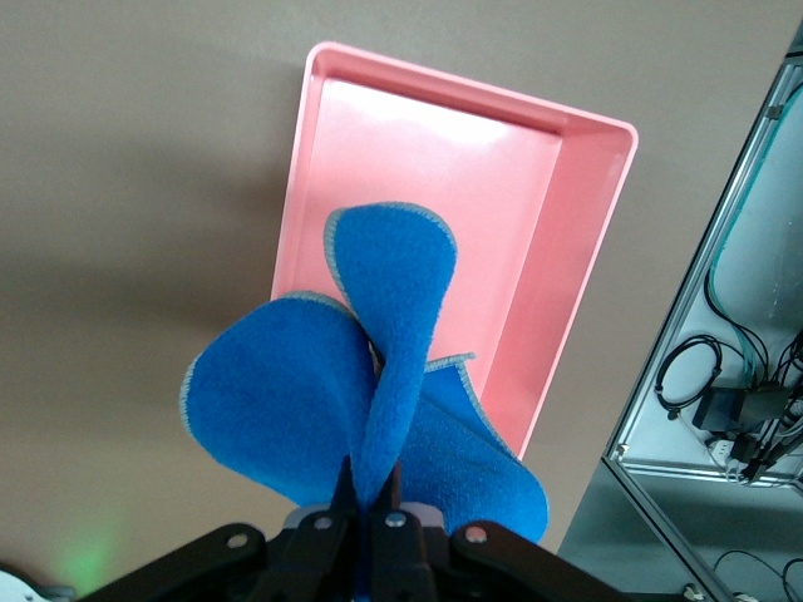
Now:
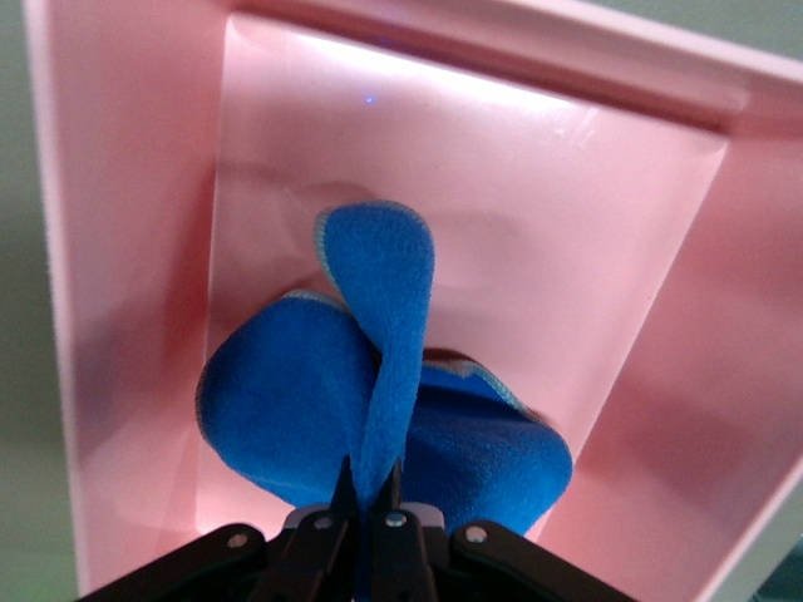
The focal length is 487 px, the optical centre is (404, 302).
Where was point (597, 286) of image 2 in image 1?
[509, 217]
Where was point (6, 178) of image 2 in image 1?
[203, 159]
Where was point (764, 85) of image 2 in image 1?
[554, 111]
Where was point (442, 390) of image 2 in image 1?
hidden
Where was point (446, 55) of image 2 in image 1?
[428, 98]
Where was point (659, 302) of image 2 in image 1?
[541, 224]
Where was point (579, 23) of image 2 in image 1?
[484, 89]
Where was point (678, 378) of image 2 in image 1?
[550, 257]
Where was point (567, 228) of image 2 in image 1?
[491, 185]
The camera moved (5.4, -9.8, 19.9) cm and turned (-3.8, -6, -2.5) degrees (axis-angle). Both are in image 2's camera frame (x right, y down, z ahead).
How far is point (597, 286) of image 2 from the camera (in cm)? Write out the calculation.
Same point in image 1: (509, 217)
Lens distortion: small
Corrected for the turn = (509, 217) rotated by (3.8, 6, 2.5) degrees = (570, 186)
Shift in y = 186 - 286 = -100 px
Pixels from centre = 186 - 302 = -116 px
Depth = (focal length × move down - pixels from centre × move ahead) / shift = (487 × (-9.8) - (-116) × 19.9) / (-100) = (-4772.6 - (-2308.4)) / (-100) = -2464.2 / (-100) = 24.6 cm
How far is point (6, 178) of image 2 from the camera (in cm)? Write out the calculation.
Same point in image 1: (203, 159)
Lens distortion: small
Corrected for the turn = (203, 159) rotated by (3.8, 6, 2.5) degrees = (264, 122)
Shift in x = 264 - 6 = 258 px
Pixels from centre = 264 - 404 = -140 px
Depth = (focal length × move right - pixels from centre × move ahead) / shift = (487 × 5.4 - (-140) × 19.9) / 258 = (2629.8 - (-2786)) / 258 = 5415.8 / 258 = 21.0 cm
